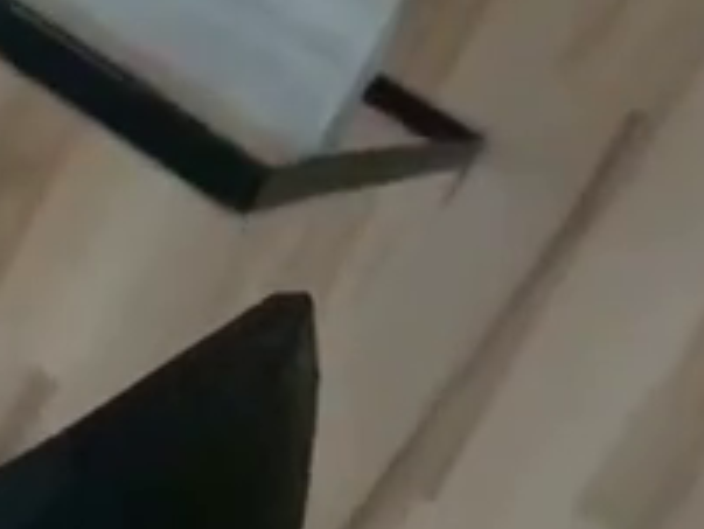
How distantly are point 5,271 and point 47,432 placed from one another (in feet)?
0.21

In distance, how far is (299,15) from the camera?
23.8cm

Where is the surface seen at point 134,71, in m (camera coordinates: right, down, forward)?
(-0.047, -0.043, 0.251)

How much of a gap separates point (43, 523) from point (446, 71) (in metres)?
0.33

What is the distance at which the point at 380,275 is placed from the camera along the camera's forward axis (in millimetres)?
399

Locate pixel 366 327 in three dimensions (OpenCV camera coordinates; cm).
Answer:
(0.6, 2.1, 40.3)

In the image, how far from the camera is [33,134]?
0.44 metres

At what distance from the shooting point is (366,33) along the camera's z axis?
234mm

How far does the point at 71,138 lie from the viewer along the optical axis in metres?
0.43

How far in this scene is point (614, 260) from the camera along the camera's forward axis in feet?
1.21

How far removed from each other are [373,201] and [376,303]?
36 millimetres

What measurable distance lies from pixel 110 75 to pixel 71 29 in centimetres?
4.0

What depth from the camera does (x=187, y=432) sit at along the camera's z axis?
0.253 ft

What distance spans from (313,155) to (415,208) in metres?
0.15

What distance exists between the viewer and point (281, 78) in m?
0.24

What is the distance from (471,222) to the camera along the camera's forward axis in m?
0.38

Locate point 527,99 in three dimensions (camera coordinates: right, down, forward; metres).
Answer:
(0.059, -0.055, 0.371)
